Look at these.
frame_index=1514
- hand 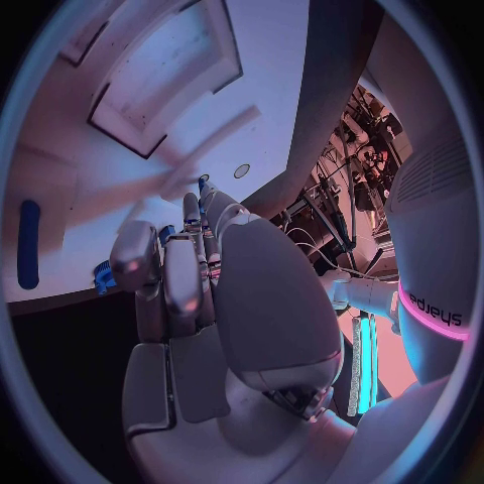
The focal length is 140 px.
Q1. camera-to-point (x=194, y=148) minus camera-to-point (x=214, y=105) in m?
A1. 0.024

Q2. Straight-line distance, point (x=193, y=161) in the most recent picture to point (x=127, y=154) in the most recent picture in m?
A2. 0.054

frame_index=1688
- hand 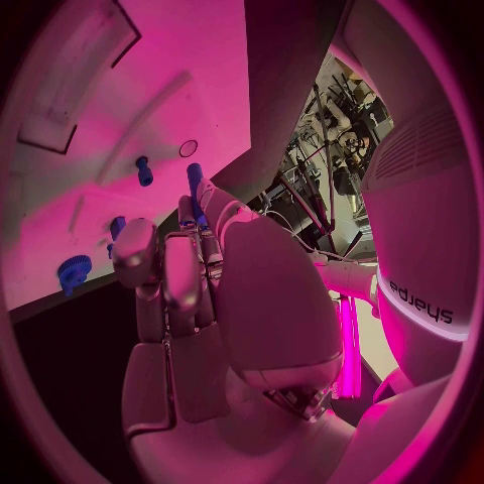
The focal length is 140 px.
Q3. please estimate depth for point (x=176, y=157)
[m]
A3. 0.128

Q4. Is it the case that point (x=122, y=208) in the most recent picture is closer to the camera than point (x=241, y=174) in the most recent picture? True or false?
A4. true

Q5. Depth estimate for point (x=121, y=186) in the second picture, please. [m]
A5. 0.101

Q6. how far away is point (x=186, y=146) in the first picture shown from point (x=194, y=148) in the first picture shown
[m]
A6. 0.007

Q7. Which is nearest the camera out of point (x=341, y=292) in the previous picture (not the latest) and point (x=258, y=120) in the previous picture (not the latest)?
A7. point (x=258, y=120) in the previous picture (not the latest)

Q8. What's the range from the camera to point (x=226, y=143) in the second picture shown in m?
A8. 0.168

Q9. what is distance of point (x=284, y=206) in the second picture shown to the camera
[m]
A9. 1.498

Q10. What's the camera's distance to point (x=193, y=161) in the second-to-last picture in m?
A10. 0.106

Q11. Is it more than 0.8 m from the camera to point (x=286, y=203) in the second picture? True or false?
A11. true

